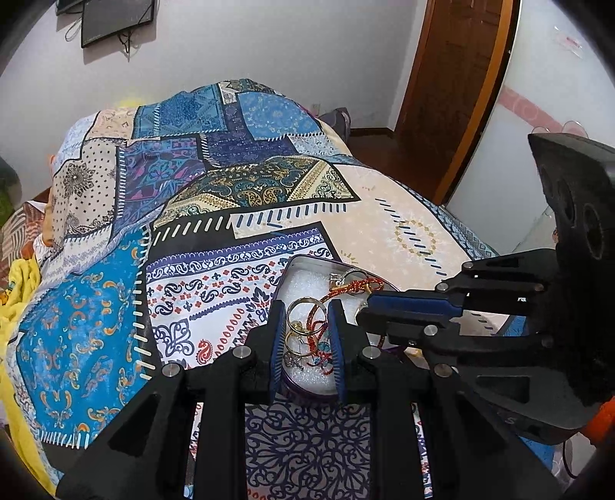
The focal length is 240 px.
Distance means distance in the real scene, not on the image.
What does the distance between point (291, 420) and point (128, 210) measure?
38.7 cm

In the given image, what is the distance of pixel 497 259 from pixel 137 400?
19.6cm

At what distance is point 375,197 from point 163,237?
24.8cm

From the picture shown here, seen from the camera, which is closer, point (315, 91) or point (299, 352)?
point (299, 352)

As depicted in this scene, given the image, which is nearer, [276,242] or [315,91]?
[276,242]

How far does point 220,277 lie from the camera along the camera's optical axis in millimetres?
174

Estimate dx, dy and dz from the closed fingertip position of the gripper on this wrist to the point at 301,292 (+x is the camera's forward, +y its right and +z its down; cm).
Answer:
(2.5, -0.4, -0.5)

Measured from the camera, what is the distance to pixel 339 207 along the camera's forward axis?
0.873 ft

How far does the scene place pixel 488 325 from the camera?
174 mm

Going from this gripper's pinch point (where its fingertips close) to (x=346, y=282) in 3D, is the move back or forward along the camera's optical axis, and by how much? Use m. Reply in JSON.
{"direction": "forward", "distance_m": 0.032}

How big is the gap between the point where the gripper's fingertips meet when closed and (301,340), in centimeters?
2.1

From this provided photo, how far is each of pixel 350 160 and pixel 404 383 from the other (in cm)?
36.0

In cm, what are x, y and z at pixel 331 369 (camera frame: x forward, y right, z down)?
(12.4, 1.3, 7.0)

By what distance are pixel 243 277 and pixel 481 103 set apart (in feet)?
3.807

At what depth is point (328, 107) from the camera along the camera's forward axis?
1.534m

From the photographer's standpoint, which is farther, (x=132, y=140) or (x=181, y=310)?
(x=132, y=140)

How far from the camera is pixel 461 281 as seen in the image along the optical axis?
120 mm

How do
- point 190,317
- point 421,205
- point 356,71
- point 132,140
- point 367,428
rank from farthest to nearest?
1. point 356,71
2. point 132,140
3. point 421,205
4. point 190,317
5. point 367,428

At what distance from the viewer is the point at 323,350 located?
132mm

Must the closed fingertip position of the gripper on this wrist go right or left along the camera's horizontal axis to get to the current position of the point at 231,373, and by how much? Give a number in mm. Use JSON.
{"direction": "left", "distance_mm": 24}

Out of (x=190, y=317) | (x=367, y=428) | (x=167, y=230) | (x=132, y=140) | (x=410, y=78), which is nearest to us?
(x=367, y=428)

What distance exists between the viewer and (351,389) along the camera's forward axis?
66 mm

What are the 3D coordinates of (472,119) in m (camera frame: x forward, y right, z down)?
(0.758, 0.747, -0.585)

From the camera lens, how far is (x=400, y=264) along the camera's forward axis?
0.223 metres

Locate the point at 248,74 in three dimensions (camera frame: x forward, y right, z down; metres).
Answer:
(1.077, -0.347, -1.011)

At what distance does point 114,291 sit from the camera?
15.8 cm

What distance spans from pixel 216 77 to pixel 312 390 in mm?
1452
